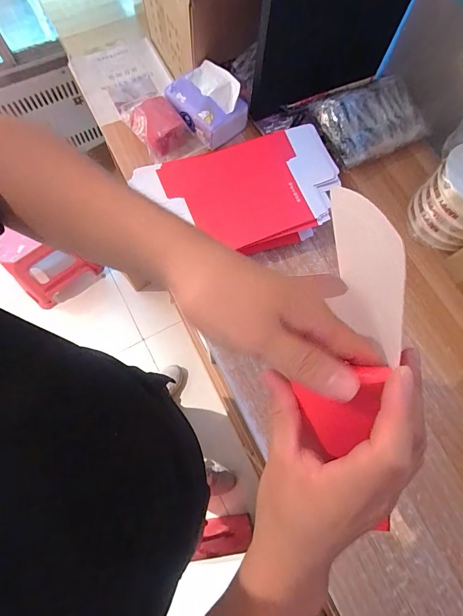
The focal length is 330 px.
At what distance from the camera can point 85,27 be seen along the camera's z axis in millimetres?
819

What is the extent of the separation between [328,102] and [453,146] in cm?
23.9

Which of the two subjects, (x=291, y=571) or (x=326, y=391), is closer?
(x=326, y=391)

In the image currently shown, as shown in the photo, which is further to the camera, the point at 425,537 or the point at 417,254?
the point at 417,254

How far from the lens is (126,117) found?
2.133 ft

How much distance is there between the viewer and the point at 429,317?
0.551 m

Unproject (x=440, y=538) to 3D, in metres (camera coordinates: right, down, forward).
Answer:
(0.291, 0.322, 0.455)

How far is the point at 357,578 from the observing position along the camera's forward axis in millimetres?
433

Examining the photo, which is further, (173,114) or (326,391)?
(173,114)

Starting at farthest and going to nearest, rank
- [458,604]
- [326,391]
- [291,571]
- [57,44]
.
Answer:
[57,44]
[458,604]
[291,571]
[326,391]

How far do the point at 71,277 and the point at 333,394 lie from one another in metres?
1.350

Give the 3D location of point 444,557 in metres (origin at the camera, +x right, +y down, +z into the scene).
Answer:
(0.294, 0.345, 0.450)

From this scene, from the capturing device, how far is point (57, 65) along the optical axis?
1.098 m

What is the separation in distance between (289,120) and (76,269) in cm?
97.7

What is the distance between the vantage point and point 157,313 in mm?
1376

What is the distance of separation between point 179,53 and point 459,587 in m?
1.035

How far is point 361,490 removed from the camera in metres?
0.160

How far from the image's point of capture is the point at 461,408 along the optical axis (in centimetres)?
50.7

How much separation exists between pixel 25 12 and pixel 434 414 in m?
1.880

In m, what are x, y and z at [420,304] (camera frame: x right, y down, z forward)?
(0.321, -0.006, 0.555)

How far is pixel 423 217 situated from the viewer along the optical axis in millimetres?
591

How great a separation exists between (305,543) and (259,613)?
54 mm

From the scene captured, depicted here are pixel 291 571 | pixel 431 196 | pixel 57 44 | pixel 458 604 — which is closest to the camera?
pixel 291 571
